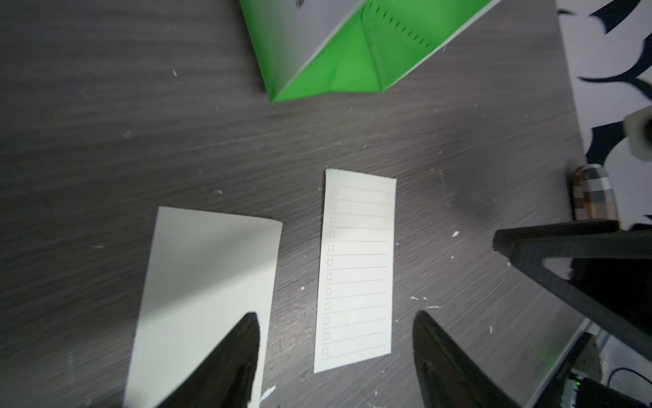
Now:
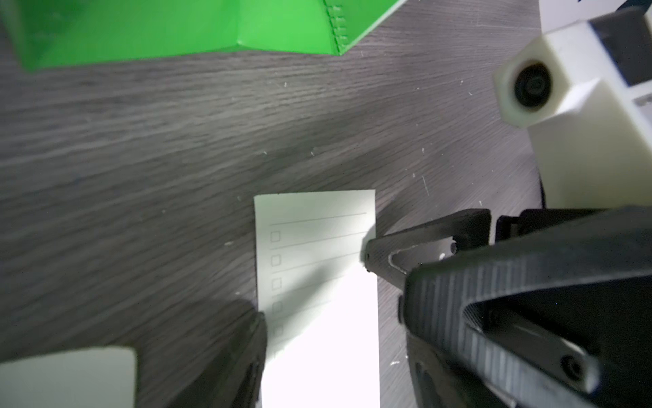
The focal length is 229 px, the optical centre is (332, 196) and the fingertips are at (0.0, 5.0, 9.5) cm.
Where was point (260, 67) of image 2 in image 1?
[339, 99]
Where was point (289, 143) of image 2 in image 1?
[352, 140]
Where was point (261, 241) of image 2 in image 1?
[327, 193]
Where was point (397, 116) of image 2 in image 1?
[420, 128]
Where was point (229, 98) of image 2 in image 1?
[324, 115]
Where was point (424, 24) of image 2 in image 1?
[448, 67]
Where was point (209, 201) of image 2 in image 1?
[312, 165]
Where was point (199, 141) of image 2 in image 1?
[310, 135]
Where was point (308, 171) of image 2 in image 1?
[361, 156]
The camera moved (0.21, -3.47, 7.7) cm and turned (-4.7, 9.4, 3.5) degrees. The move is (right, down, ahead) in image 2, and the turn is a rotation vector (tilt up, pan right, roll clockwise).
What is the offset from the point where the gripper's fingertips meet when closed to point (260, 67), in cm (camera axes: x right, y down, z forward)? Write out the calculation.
Match in image 1: (339, 99)
Lens distortion: small
With the camera's turn undone = (339, 99) rotated by (4.7, -9.4, -3.5) degrees = (294, 76)
Parallax in x = 294 − 260 = 34 px
Pixels from centre = 294 − 332 = -38 px
Depth = (focal length × move right − pixels from centre × move ahead) / parallax = (229 × 0.21 − (-38) × 7.7) / 34 = (48.09 − (-292.6)) / 34 = 340.69 / 34 = 10.0 cm
Right of the camera ≈ -3.1 cm
Down from the camera ≈ -5.3 cm
From the fingertips = (right, down, depth) − fingertips = (-3.1, -5.3, 10.0) − (0.0, 5.0, 9.5) = (-3.1, -10.3, 0.5) cm
Is that point where the fingertips would close? no
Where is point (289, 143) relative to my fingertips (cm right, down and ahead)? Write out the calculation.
Match in image 1: (352, 140)
Lens distortion: small, but non-square pixels can throw off triangulation
Estimated depth ≈ 10.2 cm
Right of the camera ≈ -1.9 cm
Down from the camera ≈ -2.2 cm
From the fingertips = (right, down, depth) − fingertips = (-1.9, -2.2, 10.2) − (0.0, 5.0, 9.5) = (-1.9, -7.2, 0.7) cm
Is that point where the fingertips would close? no
